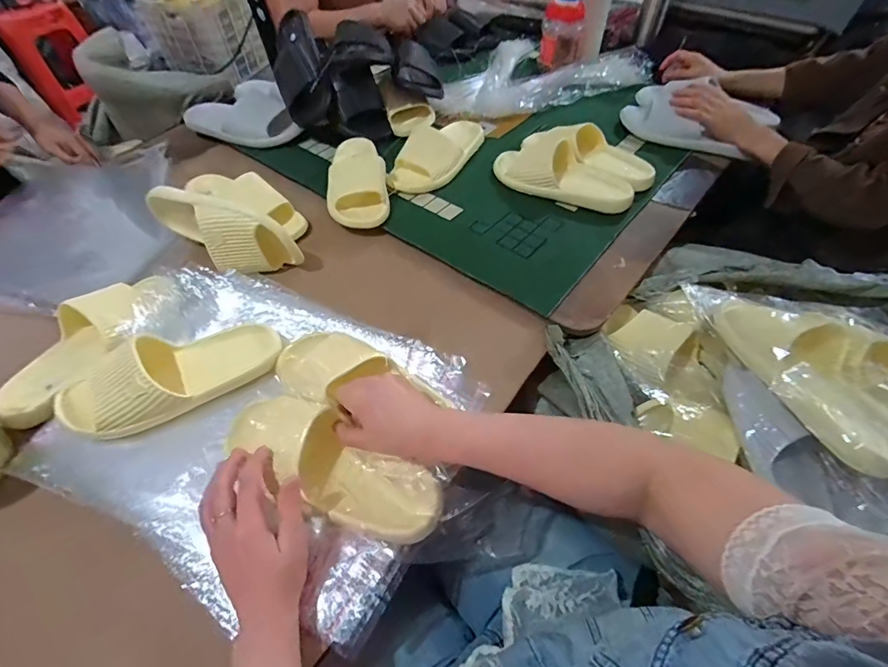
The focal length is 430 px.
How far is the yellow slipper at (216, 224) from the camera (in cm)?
63.8
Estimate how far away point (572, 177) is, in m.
0.708
